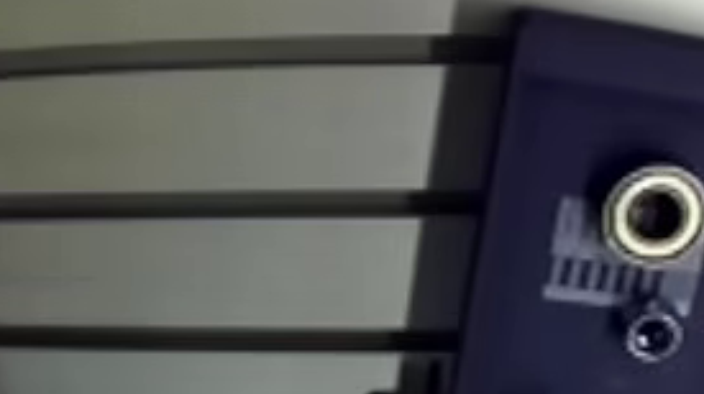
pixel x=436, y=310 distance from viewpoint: 33 cm
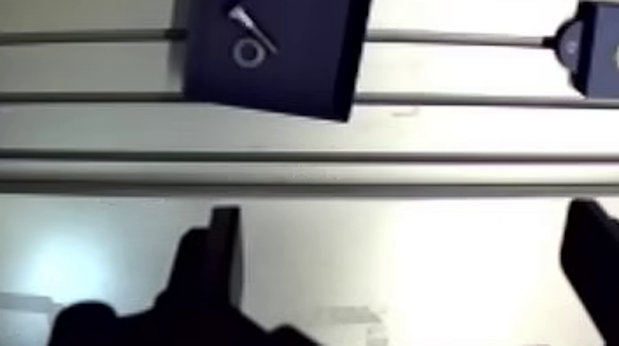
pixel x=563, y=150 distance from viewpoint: 55 cm
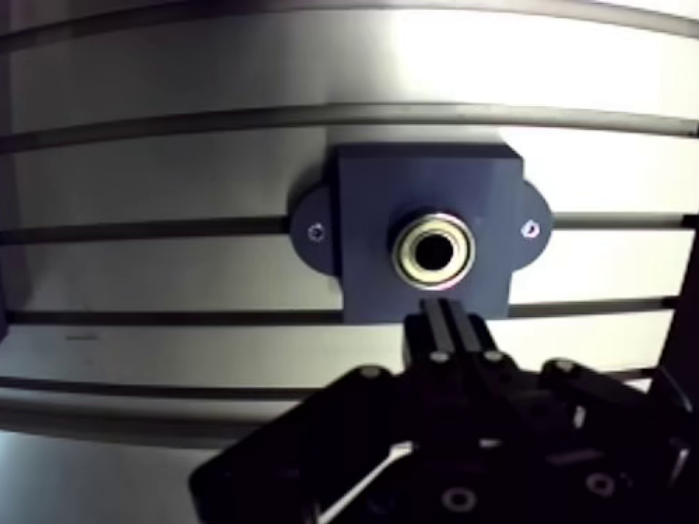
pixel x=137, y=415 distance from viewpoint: 30 cm
